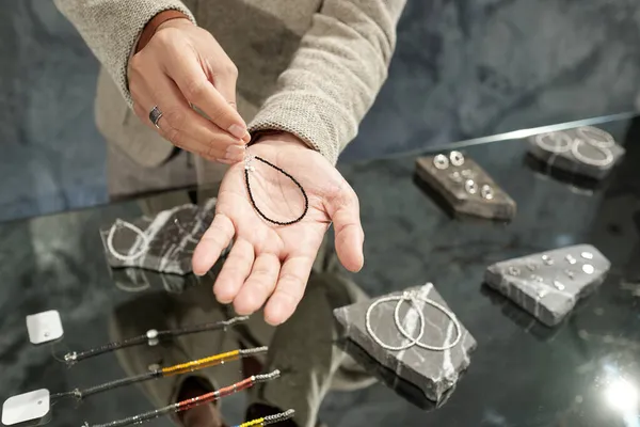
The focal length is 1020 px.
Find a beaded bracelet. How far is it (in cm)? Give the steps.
Pixel: (164, 373)
Edges: (51, 398), (267, 347)
Apparent size = sqrt((267 - 51)**2 + (398 - 347)**2) = 222 px
True size ~ 16.6 cm
Distance from the camera = focal length * true size / apparent size = 1020 * 16.6 / 222 = 76.3 cm
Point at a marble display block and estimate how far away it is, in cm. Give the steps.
Pixel: (414, 357)
Edges: (336, 309), (465, 368)
Apparent size = sqrt((465 - 336)**2 + (368 - 309)**2) = 142 px
True size ~ 10.9 cm
Distance from the camera = focal length * true size / apparent size = 1020 * 10.9 / 142 = 78.3 cm
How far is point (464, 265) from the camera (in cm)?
90.3
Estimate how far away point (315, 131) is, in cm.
77.4
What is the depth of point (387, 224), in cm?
94.3
